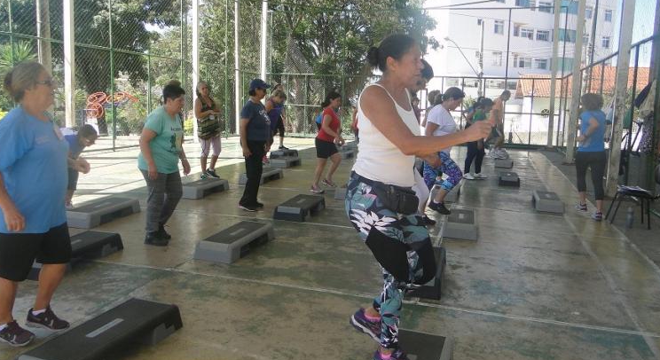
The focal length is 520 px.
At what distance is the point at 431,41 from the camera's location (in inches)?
1163

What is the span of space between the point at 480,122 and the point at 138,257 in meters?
3.89

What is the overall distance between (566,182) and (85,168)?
10576 millimetres

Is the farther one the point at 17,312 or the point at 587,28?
the point at 587,28

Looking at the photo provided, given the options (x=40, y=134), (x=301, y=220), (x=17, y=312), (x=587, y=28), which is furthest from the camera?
(x=587, y=28)

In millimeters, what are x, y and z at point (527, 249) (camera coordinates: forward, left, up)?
(6036, -2278, -804)

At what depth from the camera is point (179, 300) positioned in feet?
13.8

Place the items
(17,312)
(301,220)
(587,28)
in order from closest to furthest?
(17,312) → (301,220) → (587,28)

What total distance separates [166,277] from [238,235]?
3.19 feet

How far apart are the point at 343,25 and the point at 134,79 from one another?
31.0 ft

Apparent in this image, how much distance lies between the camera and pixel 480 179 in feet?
37.3

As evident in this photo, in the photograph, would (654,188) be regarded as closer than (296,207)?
No

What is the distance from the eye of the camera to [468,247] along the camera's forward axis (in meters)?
5.98

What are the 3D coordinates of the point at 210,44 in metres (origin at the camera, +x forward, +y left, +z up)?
(26.14, 5.97, 6.77)

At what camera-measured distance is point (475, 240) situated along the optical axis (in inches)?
247

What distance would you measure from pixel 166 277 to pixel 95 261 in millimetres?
887

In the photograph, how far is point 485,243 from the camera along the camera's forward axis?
6.22 metres

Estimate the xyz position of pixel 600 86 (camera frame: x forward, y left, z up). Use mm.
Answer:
(13226, -6821, 2363)

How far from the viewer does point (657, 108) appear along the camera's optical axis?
8.19 meters

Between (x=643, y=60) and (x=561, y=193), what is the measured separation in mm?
2752

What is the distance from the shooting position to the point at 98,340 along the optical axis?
3010mm

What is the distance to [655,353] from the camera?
3.53 meters

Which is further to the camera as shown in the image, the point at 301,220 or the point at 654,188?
the point at 654,188
